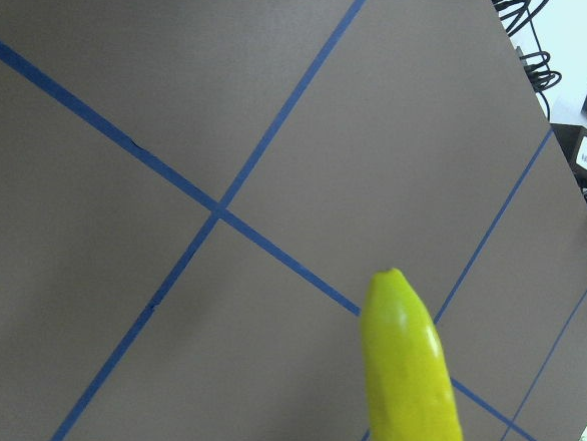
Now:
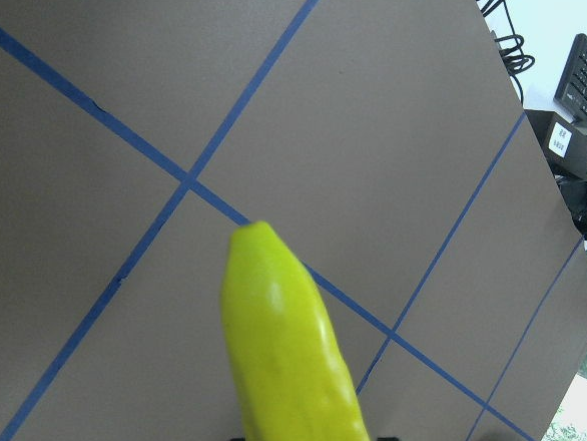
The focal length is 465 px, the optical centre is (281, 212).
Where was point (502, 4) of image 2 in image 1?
[528, 23]
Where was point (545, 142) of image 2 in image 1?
[573, 157]
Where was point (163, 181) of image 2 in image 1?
[195, 212]
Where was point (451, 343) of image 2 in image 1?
[476, 361]
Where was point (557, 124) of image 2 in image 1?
[585, 138]
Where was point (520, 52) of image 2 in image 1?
[546, 68]
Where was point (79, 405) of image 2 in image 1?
[114, 426]
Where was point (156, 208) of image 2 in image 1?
[188, 237]
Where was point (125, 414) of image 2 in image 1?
[157, 434]
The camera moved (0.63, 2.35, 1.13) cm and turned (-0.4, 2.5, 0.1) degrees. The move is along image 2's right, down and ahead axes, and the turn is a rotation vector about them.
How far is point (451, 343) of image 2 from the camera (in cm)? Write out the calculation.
In image 1: (476, 361)
Lens distortion: small
Corrected for the turn = (476, 361) rotated by (0.4, -2.5, -0.1) degrees = (452, 355)
Disparity in y = 355 - 343 = 12 px
Pixels from centre = 355 - 212 = 143 px
Depth = (focal length * move down - pixels from centre * move ahead) / disparity = (465 * 2.35 - 143 * 1.13) / 12 = (1092.75 - 161.59) / 12 = 931.16 / 12 = 77.6 cm
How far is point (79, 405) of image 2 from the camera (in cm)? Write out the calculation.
In image 1: (114, 426)
Lens distortion: small
Corrected for the turn = (114, 426) rotated by (0.4, -2.5, -0.1) degrees = (92, 426)
Disparity in y = 426 - 405 = 21 px
Pixels from centre = 426 - 212 = 214 px
Depth = (focal length * move down - pixels from centre * move ahead) / disparity = (465 * 2.35 - 214 * 1.13) / 21 = (1092.75 - 241.82) / 21 = 850.93 / 21 = 40.5 cm
